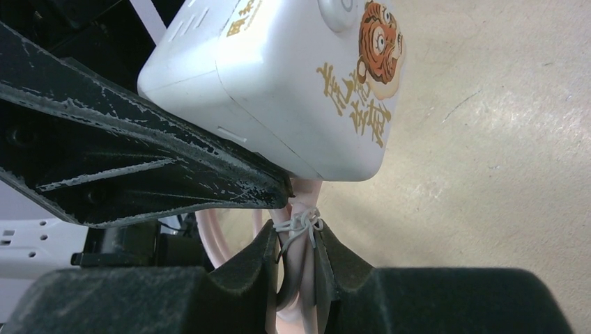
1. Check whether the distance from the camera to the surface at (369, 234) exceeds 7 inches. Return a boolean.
true
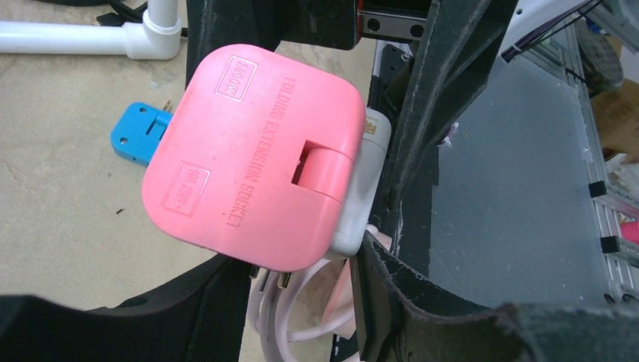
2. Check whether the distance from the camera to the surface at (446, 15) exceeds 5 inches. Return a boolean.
false
